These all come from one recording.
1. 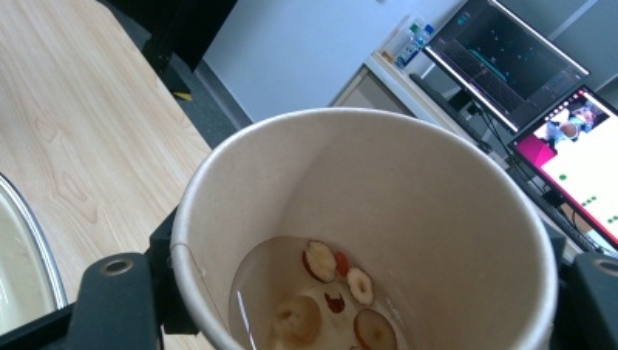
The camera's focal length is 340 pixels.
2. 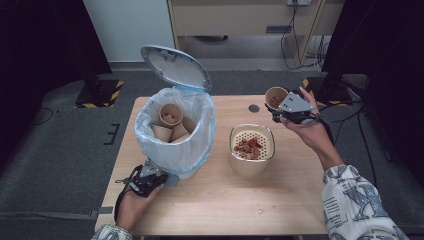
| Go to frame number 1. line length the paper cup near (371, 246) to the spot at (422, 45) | 1531mm. |
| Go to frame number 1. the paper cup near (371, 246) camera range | 126mm. |
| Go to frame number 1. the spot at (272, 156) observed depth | 96mm. |
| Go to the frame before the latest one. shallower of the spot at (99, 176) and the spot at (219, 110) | The spot at (99, 176). |
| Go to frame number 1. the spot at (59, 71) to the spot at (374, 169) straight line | 443mm. |
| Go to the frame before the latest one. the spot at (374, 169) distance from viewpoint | 109mm. |
